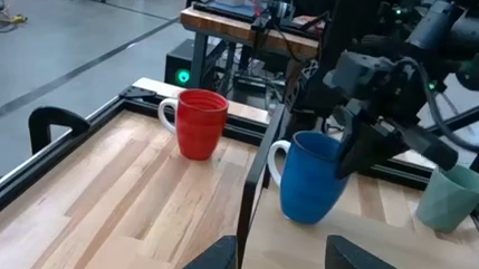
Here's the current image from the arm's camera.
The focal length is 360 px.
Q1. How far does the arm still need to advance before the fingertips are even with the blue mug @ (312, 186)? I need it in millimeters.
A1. Estimated 324 millimeters.

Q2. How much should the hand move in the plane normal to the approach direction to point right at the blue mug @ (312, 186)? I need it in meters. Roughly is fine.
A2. To center the blue mug @ (312, 186) on the tool axis, the gripper moves 0.06 meters right and 0.09 meters down.

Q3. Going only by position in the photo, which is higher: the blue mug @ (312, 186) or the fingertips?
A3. In the photo, the blue mug @ (312, 186) appears higher than the fingertips.

